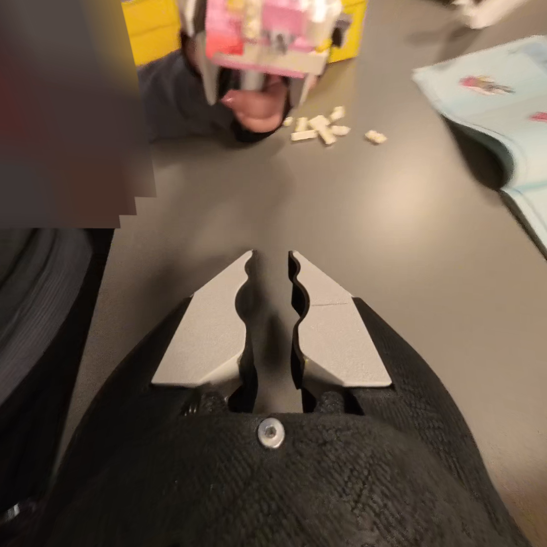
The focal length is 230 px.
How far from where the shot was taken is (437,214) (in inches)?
7.17

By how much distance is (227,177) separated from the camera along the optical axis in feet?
0.822

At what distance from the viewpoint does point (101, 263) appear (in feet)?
1.168

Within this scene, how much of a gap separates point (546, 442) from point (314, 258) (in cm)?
16.2

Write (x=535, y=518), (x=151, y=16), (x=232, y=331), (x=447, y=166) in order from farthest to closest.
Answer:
(x=151, y=16) → (x=447, y=166) → (x=535, y=518) → (x=232, y=331)

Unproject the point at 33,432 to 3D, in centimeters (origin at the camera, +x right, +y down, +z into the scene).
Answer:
(-27.2, 18.0, 26.0)

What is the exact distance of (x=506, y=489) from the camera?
0.114m

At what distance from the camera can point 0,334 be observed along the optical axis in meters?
0.241

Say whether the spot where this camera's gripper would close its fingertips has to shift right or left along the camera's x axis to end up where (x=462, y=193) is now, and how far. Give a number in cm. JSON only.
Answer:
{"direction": "right", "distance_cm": 15.3}

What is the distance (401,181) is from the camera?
202 mm

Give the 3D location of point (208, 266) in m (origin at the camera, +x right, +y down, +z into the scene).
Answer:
(-0.058, -0.006, 0.207)

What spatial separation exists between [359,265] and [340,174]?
9.8 centimetres

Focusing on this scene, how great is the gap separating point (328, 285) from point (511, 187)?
7.22 inches

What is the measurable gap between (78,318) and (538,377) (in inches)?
17.50

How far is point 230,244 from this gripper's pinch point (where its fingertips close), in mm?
72

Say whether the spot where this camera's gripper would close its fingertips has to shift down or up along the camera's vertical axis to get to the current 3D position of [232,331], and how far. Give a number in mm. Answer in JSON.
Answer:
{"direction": "down", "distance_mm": 34}

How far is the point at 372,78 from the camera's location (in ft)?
0.886

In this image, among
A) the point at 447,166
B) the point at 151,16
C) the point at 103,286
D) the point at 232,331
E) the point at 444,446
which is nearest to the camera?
the point at 444,446

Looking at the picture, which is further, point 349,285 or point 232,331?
point 349,285

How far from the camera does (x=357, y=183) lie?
0.693 ft

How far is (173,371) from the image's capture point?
6.7 centimetres

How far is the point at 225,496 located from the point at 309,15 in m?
0.158

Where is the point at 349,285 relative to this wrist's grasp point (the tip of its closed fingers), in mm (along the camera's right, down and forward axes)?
(57, 22, 20)

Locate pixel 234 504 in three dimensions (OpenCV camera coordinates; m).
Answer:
(-0.007, 0.041, 0.041)

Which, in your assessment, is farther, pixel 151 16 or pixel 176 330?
pixel 151 16

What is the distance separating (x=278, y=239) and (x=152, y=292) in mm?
123

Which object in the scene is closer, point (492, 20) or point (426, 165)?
point (426, 165)
